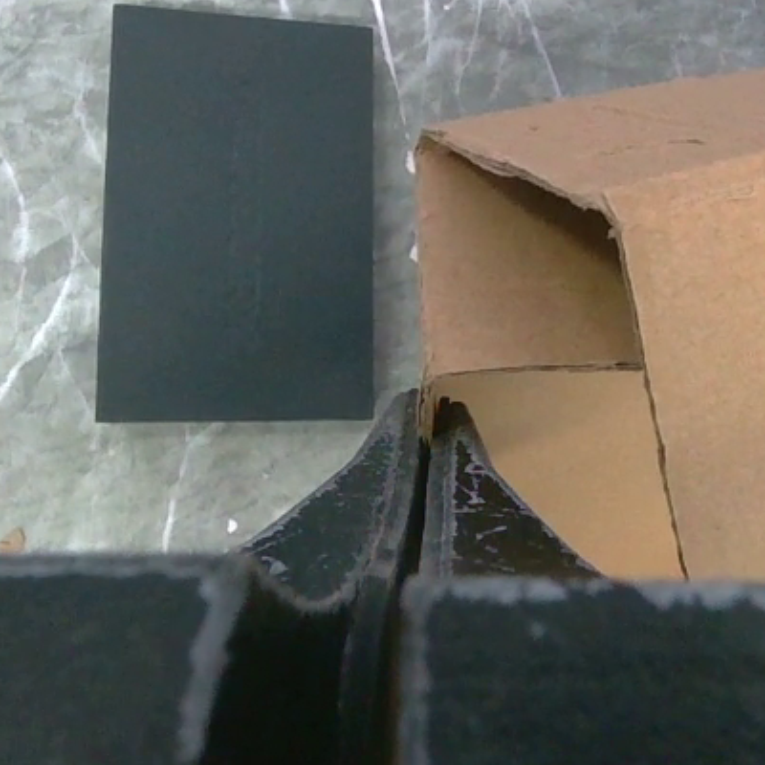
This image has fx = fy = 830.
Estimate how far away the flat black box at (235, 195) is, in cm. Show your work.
Physical size ≈ 15.6 cm
Endpoints: (235, 16), (235, 419)
Size in pixels = 419 − 16 = 403 px
Distance = focal length × physical size / size in pixels = 830 × 15.6 / 403 = 32.1 cm
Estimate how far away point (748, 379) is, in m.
0.110
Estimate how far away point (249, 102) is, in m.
0.319
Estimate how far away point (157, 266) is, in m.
0.304
